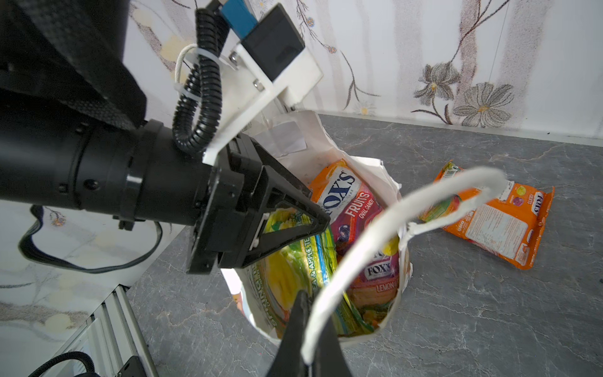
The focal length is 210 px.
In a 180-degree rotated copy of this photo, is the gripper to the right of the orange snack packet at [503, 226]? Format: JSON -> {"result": "yes"}
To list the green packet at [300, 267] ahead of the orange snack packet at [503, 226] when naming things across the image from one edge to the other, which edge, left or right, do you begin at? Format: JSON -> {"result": "left"}
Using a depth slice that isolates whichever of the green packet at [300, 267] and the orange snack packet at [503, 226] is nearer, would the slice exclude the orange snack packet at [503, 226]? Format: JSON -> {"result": "yes"}
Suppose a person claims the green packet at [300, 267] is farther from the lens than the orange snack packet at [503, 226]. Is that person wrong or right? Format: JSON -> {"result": "wrong"}
